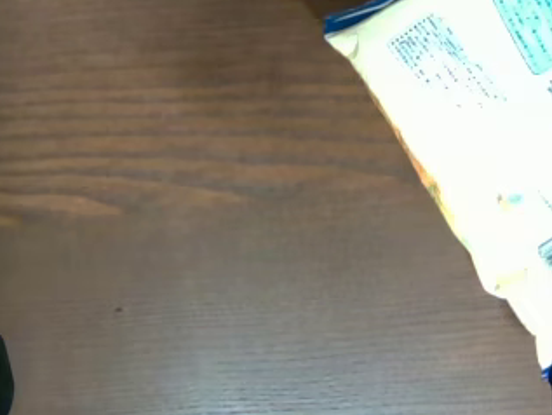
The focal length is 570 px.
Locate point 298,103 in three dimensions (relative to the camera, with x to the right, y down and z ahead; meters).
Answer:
(0.013, -0.061, 0.328)

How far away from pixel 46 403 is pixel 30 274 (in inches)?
2.84

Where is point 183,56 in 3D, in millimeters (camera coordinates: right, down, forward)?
(-55, -89, 330)

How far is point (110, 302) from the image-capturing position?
1.067 feet

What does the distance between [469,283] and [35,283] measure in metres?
0.246

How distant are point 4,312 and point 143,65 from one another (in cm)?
16.3

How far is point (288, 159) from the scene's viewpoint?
0.327 metres

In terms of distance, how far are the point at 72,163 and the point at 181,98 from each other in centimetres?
7.4

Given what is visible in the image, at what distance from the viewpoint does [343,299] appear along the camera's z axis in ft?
1.059

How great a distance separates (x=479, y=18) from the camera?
0.290 m

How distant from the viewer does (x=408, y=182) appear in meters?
0.325

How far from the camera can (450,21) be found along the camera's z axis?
0.948 ft

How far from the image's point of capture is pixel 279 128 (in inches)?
12.89

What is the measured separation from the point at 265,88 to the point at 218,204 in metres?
0.073

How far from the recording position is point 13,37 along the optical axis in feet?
1.090

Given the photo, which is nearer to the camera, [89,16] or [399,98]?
[399,98]

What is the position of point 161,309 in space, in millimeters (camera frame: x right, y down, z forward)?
(-65, 57, 325)

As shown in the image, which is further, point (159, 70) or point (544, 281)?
point (159, 70)

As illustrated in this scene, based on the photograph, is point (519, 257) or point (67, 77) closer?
point (519, 257)

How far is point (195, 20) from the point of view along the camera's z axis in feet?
1.085
